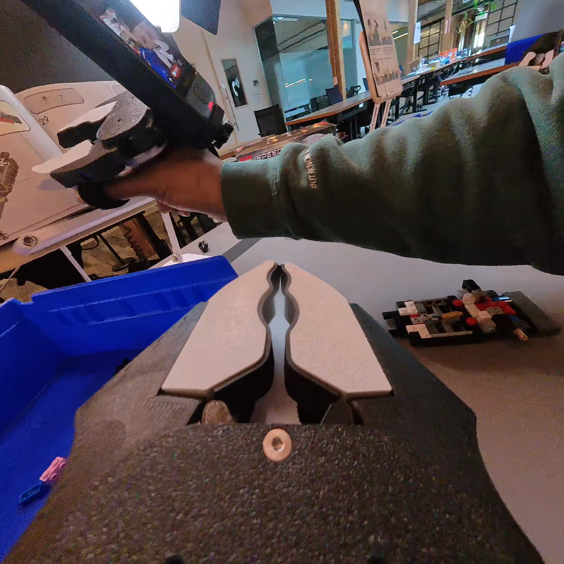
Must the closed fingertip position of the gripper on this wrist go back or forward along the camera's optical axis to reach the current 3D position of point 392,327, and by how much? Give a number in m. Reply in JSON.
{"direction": "forward", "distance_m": 0.096}

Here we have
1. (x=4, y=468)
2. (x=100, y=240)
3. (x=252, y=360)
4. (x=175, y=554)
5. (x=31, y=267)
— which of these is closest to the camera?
(x=175, y=554)

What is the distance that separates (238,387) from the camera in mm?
66

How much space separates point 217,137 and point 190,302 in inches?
6.37

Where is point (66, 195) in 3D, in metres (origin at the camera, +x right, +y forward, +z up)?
(-0.235, 0.259, 0.094)

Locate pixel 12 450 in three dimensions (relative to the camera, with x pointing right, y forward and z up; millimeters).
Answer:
(-265, 233, -166)

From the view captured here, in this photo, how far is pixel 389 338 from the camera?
80 millimetres

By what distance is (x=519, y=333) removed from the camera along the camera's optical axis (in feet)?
0.620

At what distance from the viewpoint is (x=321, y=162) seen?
0.190m

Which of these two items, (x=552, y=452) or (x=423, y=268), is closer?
(x=552, y=452)

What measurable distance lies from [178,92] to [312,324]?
17.6 centimetres

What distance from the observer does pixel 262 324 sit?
8.4cm

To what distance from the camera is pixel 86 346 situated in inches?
12.43

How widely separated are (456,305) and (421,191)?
0.402ft

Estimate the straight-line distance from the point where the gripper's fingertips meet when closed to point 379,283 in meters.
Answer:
0.199

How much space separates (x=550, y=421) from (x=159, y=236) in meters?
3.191

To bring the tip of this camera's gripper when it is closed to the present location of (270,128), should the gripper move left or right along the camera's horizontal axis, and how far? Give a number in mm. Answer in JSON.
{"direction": "left", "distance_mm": 179}

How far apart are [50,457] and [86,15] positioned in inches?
13.16

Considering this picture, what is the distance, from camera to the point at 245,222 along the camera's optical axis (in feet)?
0.719

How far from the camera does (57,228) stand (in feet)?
0.845

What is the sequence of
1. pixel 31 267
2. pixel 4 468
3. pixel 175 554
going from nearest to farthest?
1. pixel 175 554
2. pixel 4 468
3. pixel 31 267

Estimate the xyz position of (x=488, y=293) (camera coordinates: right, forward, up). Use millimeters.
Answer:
(197, 226, -11)

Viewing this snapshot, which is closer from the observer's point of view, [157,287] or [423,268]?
[157,287]

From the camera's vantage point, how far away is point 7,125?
230mm

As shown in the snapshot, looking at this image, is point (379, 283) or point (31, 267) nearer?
point (379, 283)

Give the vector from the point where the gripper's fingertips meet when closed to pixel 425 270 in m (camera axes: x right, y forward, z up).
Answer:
(0.181, 0.154, 0.005)

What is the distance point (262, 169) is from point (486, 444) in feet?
0.845
